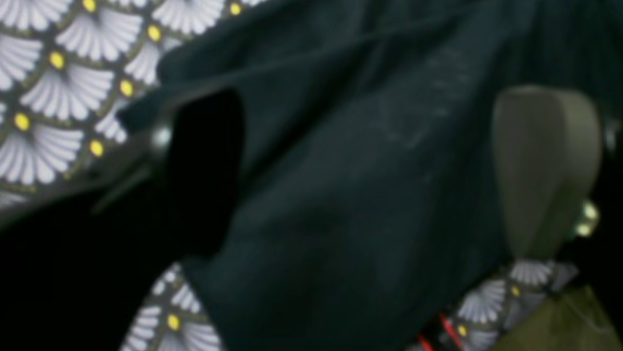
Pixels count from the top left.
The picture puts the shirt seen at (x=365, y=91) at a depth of 18.6 centimetres.
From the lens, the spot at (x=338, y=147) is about 18.0 centimetres away.
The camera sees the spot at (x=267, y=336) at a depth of 17.8 centimetres.
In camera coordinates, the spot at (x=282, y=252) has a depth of 17.6 centimetres.
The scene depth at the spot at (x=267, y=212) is 17.5 centimetres.
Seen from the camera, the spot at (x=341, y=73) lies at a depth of 17.9 centimetres.
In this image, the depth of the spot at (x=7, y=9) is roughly 18.0 centimetres.
